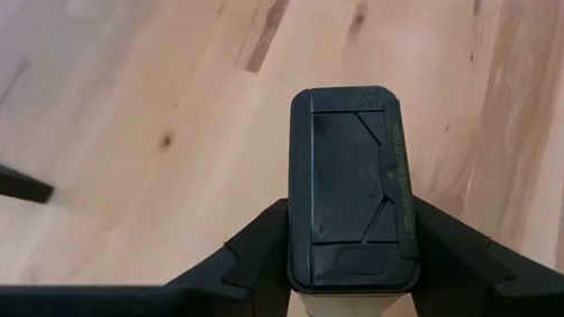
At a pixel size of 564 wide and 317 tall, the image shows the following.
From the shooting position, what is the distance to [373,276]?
80mm

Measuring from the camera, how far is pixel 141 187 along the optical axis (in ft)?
0.731

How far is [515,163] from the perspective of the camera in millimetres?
181

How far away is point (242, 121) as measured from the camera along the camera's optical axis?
22.4 centimetres

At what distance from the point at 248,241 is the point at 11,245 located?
21.8 centimetres

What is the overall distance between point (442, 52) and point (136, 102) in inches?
7.70

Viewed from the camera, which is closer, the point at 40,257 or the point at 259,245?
the point at 259,245

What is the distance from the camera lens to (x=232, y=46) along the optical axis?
245 mm

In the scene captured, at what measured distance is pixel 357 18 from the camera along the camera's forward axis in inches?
9.17

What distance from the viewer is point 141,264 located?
0.206 metres

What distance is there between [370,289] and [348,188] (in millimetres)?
24

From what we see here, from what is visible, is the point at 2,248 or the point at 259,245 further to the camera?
the point at 2,248

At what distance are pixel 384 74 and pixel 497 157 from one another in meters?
0.078

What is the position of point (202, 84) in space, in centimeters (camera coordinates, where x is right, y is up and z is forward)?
(-5.1, 4.8, 24.0)

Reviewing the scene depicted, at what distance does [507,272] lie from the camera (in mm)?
59

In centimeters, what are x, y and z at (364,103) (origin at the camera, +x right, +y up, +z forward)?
(2.3, 1.5, 10.0)

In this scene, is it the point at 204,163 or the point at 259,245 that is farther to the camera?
the point at 204,163

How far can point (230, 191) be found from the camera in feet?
0.687

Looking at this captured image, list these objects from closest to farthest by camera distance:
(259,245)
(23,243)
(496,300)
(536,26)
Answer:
(496,300) → (259,245) → (536,26) → (23,243)

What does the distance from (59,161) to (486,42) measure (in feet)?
0.899

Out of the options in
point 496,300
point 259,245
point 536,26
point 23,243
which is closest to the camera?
point 496,300

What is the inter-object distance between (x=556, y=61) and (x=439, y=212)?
174 millimetres

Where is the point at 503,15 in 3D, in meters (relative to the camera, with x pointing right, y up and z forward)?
(0.136, 0.088, 0.212)
